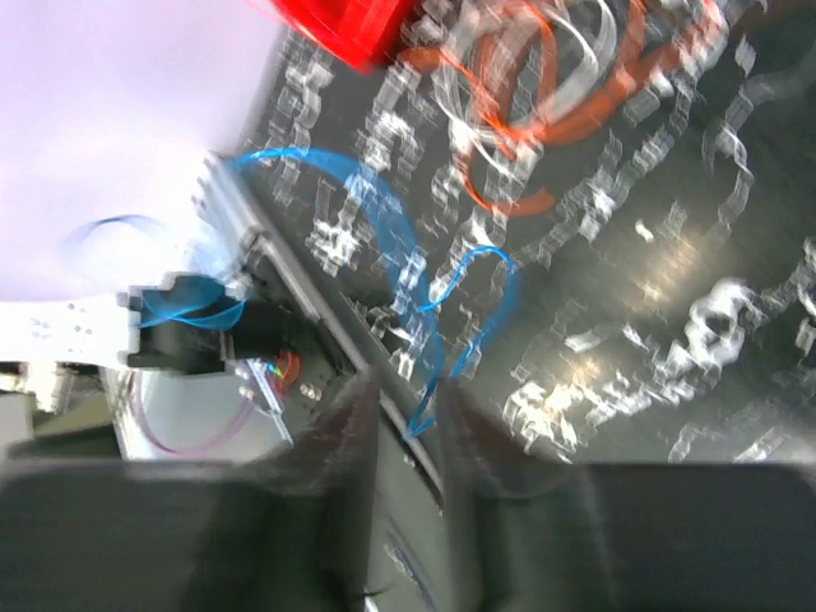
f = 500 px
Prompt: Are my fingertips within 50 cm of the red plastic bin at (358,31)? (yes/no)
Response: yes

